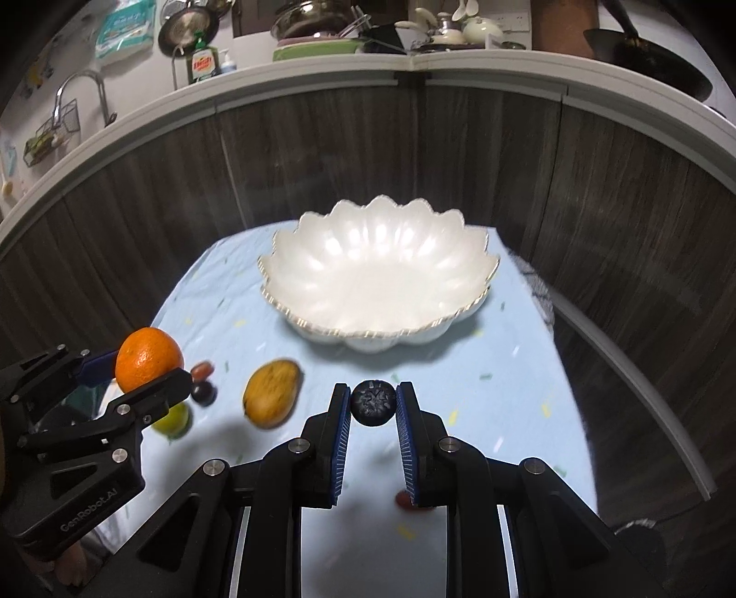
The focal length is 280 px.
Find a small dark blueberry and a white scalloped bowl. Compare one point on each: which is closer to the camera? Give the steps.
Small dark blueberry: at (374, 397), depth ~ 11.5 cm
White scalloped bowl: at (374, 277), depth ~ 38.6 cm
Comparison: 11.5 < 38.6
Closer to the camera: small dark blueberry
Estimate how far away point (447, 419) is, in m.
0.24
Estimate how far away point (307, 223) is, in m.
0.40
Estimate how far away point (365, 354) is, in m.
0.30
